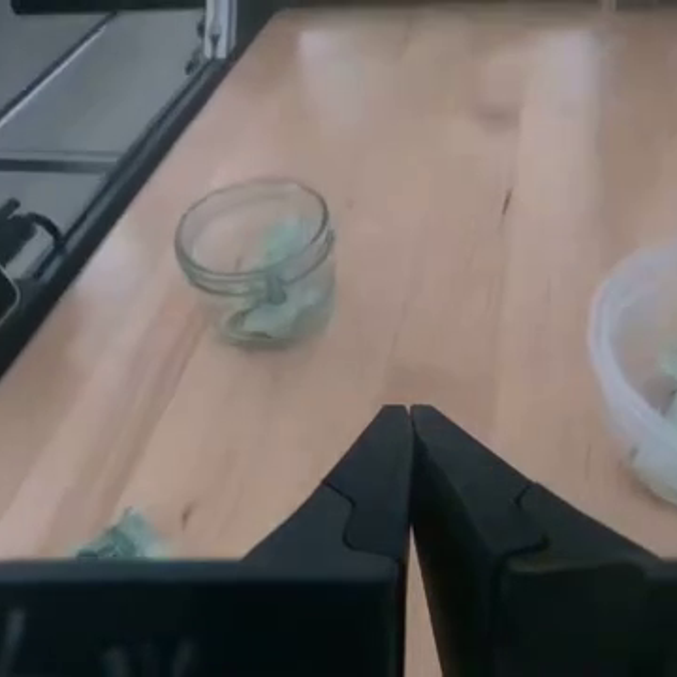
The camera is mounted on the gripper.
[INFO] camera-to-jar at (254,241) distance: 28.7 cm
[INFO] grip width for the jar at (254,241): 6.6 cm
